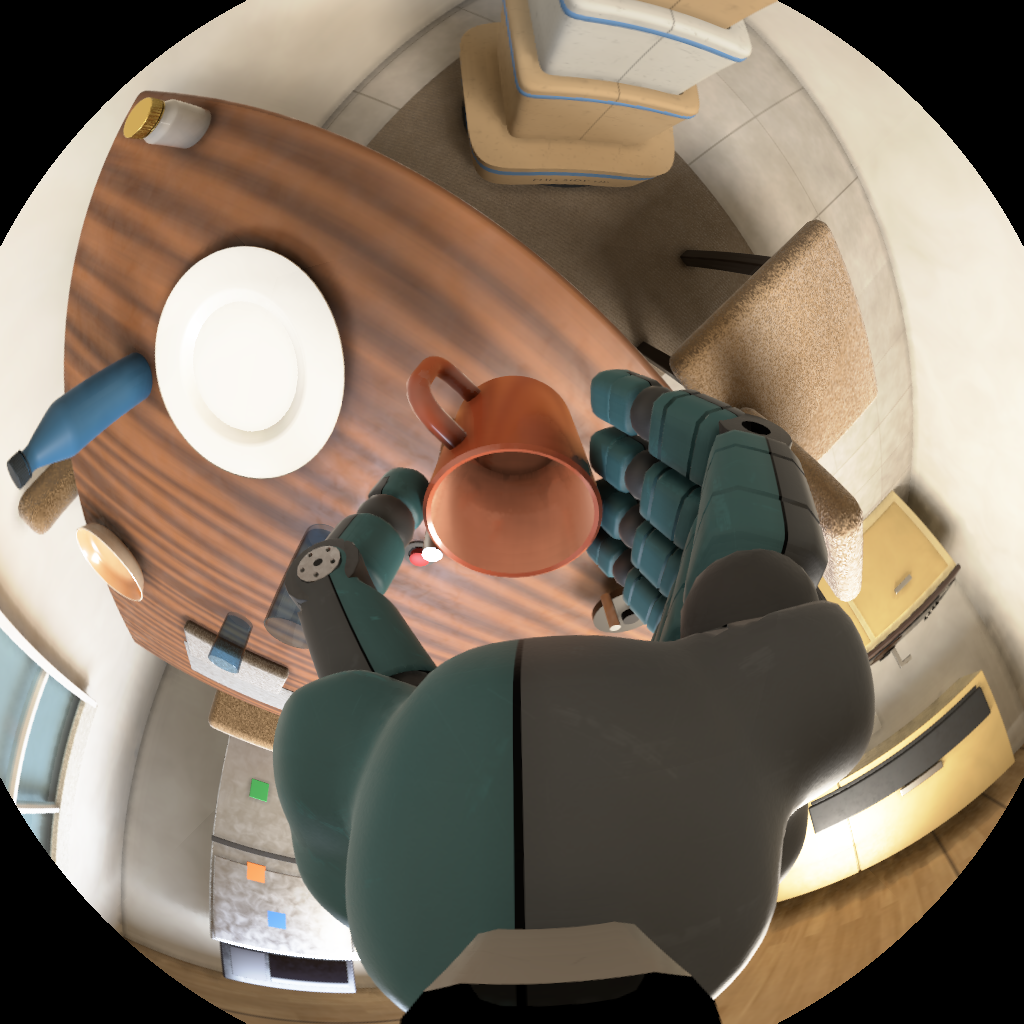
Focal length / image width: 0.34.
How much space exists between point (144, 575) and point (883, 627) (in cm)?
356.0

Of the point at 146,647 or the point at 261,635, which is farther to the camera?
the point at 146,647

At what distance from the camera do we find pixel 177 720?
123.2 cm

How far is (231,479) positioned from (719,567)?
50.0 centimetres

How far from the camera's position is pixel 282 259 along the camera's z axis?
0.643 ft

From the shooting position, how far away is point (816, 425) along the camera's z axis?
0.648 meters

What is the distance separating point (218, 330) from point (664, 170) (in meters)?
0.975

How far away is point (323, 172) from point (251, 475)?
1.091 feet

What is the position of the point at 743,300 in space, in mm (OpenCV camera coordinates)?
(449, -410, 480)

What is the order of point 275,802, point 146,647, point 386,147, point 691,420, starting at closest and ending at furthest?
point 691,420, point 386,147, point 146,647, point 275,802

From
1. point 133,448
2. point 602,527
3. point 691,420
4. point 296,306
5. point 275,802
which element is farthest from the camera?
point 275,802

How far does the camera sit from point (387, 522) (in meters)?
0.138

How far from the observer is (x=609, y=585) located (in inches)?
20.92

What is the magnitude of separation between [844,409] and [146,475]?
152.2cm

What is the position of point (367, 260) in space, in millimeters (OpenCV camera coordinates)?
(-125, -217, 227)

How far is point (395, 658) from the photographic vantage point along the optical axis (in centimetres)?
8.2

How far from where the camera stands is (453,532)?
18.9 centimetres

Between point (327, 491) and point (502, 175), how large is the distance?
33.31 inches

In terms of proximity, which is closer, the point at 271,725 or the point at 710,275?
the point at 710,275

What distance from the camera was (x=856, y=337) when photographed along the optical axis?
48.0 cm

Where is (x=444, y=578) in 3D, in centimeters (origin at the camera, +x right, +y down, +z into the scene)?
(-9.7, 9.6, 48.9)

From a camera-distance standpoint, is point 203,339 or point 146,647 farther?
point 146,647

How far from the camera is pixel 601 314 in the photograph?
28.0 cm
